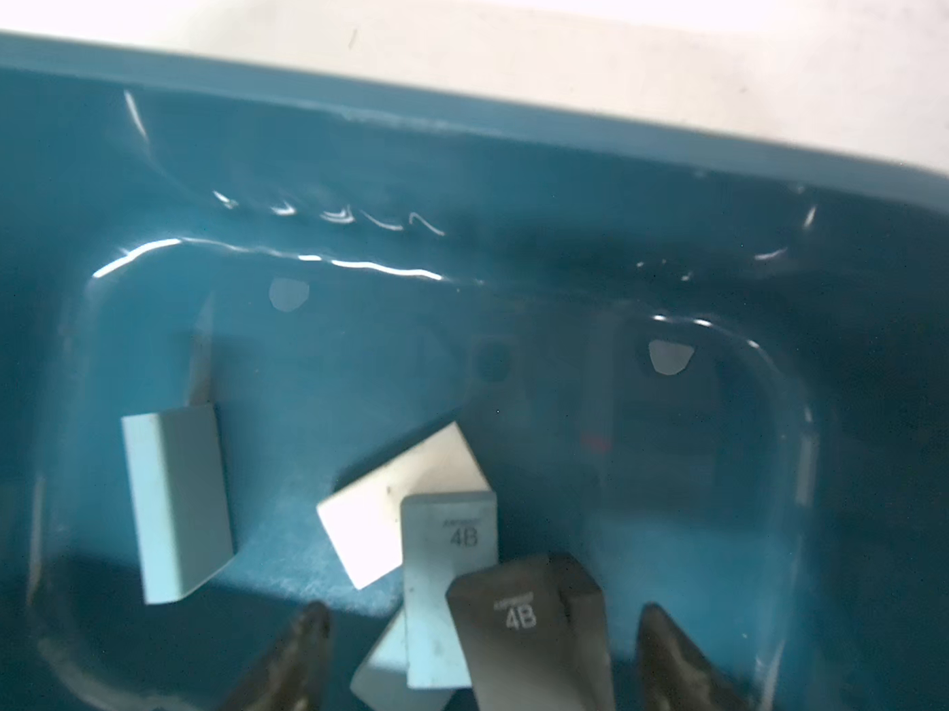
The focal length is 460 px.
Input: you're the gripper. is the pale eraser at (174, 453) less than 20 centimetres from your fingertips?
Output: yes
